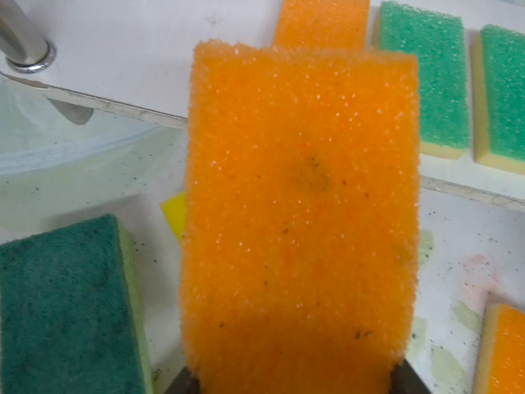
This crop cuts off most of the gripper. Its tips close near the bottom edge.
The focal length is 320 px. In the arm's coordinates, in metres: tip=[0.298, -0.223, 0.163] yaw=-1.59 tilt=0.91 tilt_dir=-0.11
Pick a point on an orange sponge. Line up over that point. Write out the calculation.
Orange sponge: pixel (301, 258)
Going straight down, the gripper lands at: (295, 370)
Error right in the image ≈ -0.001 m
Error up in the image ≈ 0.025 m
Image right, in the arm's axes = (cos(yaw), sin(yaw)) = (cos(-1.59), sin(-1.59)) = (-0.019, -1.000)
Image up, in the arm's axes = (-sin(yaw), cos(yaw)) = (1.000, -0.019)
Move = error right * image right + error up * image up = -0.001 * (-0.019, -1.000) + 0.025 * (1.000, -0.019) = (0.025, 0.001) m
New position = tip + move = (0.298, -0.223) + (0.025, 0.001) = (0.323, -0.222) m
Distance to move = sqrt(0.025^2 + 0.001^2) = 0.025 m
Lined up to begin with (within 0.02 m)? 0.025 >= 0.02, so no
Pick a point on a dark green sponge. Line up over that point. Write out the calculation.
Dark green sponge: pixel (76, 382)
Going straight down, the gripper lands at: (295, 370)
Error right in the image ≈ -0.110 m
Error up in the image ≈ -0.010 m
Image right, in the arm's axes = (cos(yaw), sin(yaw)) = (cos(-1.59), sin(-1.59)) = (-0.019, -1.000)
Image up, in the arm's axes = (-sin(yaw), cos(yaw)) = (1.000, -0.019)
Move = error right * image right + error up * image up = -0.110 * (-0.019, -1.000) + (-0.010) * (1.000, -0.019) = (-0.008, 0.110) m
New position = tip + move = (0.298, -0.223) + (-0.008, 0.110) = (0.290, -0.113) m
Distance to move = sqrt((-0.008)^2 + 0.110^2) = 0.110 m
Lined up to begin with (within 0.02 m)? 0.110 >= 0.02, so no
